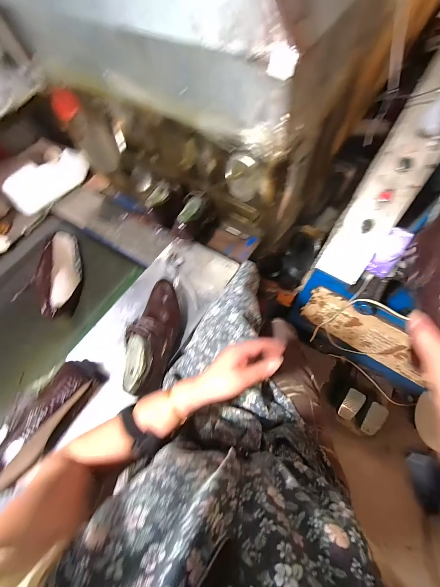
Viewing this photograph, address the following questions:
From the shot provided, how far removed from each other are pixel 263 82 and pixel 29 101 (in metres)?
0.679

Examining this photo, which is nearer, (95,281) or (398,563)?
(95,281)

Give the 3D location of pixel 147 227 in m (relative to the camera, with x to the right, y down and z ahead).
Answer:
(-0.225, -0.204, 0.753)

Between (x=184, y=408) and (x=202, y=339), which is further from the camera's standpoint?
(x=202, y=339)

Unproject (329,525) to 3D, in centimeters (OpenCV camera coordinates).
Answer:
(9.6, 20.2, 21.2)

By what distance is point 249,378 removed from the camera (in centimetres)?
34.7

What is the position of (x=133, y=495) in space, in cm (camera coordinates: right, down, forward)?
(-8.2, 19.2, 23.4)

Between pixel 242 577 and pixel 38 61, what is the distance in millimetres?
1051

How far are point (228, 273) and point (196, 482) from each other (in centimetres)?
50.4

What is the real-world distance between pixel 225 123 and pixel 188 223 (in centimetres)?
27.7

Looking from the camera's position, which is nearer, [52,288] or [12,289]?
[52,288]

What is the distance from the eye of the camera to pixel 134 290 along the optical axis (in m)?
0.665

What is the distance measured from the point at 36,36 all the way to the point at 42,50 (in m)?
0.027

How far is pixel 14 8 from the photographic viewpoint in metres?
0.563

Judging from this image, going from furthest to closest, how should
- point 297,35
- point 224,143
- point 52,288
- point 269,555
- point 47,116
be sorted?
point 47,116
point 52,288
point 224,143
point 297,35
point 269,555

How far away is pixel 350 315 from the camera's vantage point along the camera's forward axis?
0.894 m

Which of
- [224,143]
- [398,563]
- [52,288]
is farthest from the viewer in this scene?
[398,563]

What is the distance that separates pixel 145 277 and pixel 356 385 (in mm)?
1103

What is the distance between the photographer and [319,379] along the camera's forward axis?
3.488 feet

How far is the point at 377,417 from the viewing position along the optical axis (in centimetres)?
110.3

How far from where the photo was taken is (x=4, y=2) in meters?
0.556

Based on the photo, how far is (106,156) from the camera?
839 millimetres

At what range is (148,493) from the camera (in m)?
0.232
